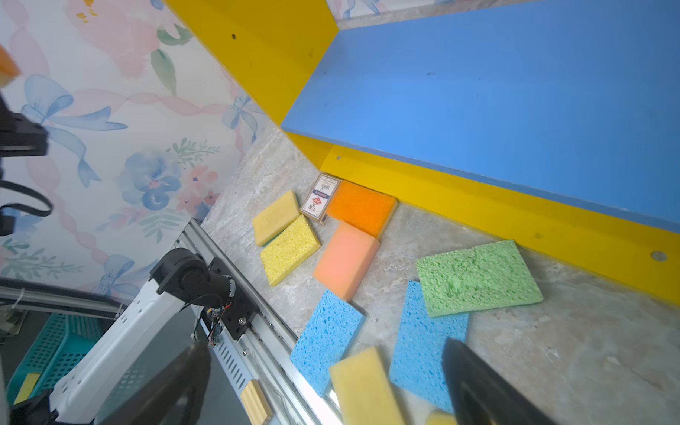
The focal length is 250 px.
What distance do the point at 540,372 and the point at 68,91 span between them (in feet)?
2.774

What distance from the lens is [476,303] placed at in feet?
0.946

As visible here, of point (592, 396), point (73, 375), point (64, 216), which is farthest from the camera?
point (64, 216)

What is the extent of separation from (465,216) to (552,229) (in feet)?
0.296

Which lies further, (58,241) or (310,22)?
(58,241)

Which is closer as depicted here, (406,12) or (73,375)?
(73,375)

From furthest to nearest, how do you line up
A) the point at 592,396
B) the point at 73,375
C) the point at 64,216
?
the point at 64,216 > the point at 73,375 > the point at 592,396

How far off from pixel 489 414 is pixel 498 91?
27.0 centimetres

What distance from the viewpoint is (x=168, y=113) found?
58.6 cm

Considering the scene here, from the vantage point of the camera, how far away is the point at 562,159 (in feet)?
0.677

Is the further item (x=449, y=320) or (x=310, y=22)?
(x=310, y=22)

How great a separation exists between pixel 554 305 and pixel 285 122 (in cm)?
42.2

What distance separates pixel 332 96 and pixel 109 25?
48.3 cm

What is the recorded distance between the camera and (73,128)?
18.74 inches

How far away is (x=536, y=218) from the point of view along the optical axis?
1.033 feet

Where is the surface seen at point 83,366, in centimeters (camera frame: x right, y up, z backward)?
(-39.0, -22.0, -35.5)

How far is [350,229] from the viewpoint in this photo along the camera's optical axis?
1.348 ft

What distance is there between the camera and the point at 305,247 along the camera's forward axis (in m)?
0.455

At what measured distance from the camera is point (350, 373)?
1.069 ft

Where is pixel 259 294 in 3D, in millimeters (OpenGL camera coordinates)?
(-162, -152, -488)

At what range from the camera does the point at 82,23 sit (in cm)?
43.7

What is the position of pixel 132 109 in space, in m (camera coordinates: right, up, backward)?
(-0.467, 0.217, -0.533)

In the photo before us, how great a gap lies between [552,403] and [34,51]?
0.883m
